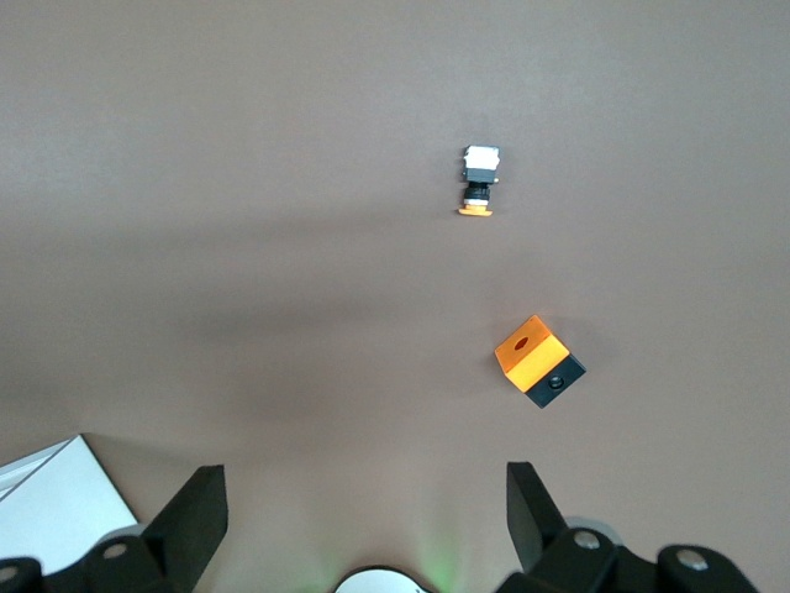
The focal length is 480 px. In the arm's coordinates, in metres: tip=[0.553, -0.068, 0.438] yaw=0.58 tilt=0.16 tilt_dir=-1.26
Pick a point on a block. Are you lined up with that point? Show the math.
Block: at (536, 361)
Spot straight below the gripper: (400, 251)
Offset right in the image ≈ 0.156 m
Offset up in the image ≈ -0.114 m
Image right, in the arm's axes = (cos(yaw), sin(yaw)) = (cos(0.58), sin(0.58)) = (0.836, 0.548)
Image up, in the arm's axes = (-sin(yaw), cos(yaw)) = (-0.548, 0.836)
Move = offset right * image right + offset up * image up = 0.156 * (0.836, 0.548) + (-0.114) * (-0.548, 0.836) = (0.193, -0.010) m
Goal = tip + move = (0.553, -0.068) + (0.193, -0.010) = (0.746, -0.078) m
Distance to move = sqrt(0.193^2 + (-0.010)^2) = 0.193 m
Lined up (within 0.02 m)? 0.193 >= 0.02, so no
